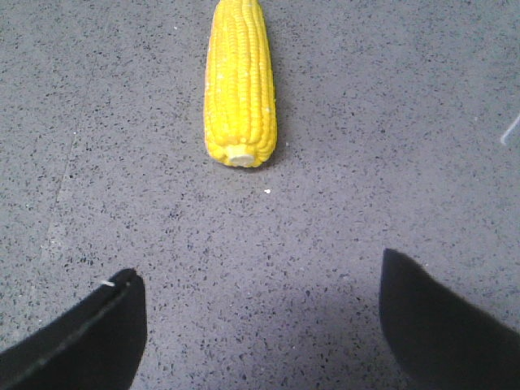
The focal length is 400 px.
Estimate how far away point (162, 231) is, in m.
0.272
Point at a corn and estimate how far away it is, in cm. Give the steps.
Pixel: (239, 93)
Opposite edges: (205, 83), (273, 83)
Span in pixels = 273 - 205 = 68 px
Physical span ≈ 4.8 cm
Distance = focal length · physical span / span in pixels = 400 · 4.8 / 68 = 28.2 cm
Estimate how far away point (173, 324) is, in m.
0.244
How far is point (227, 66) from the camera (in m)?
0.284
